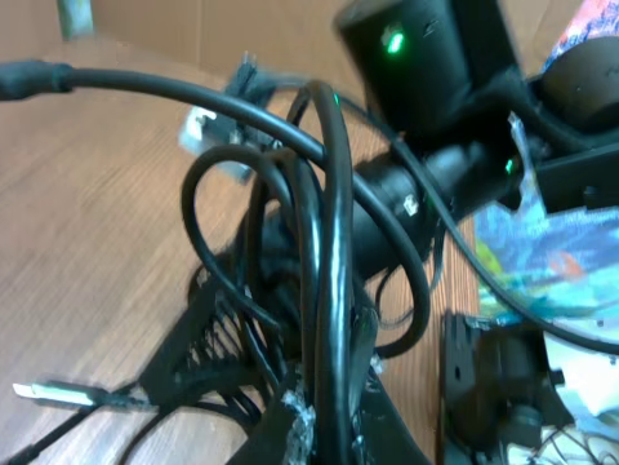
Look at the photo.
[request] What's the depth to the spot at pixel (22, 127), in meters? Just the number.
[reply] 0.619
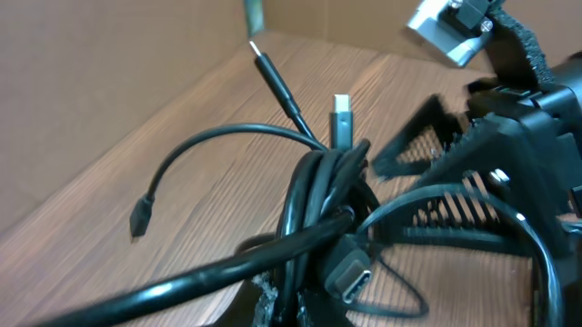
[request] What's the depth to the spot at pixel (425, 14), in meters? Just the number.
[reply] 0.148
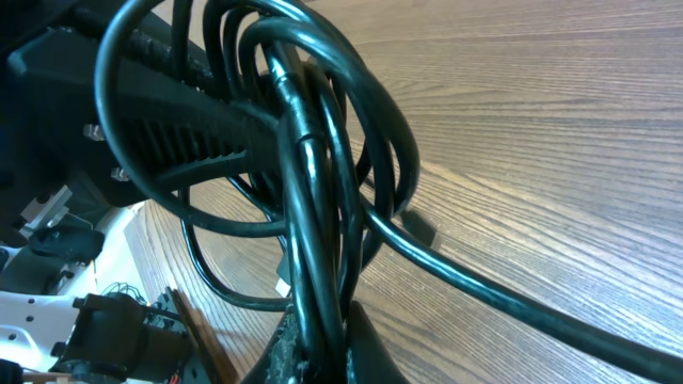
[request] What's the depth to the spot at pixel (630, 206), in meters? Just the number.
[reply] 0.280
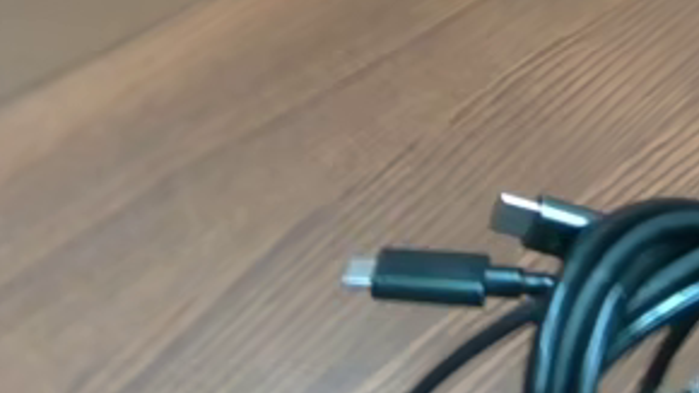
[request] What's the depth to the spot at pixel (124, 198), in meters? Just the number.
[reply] 0.559
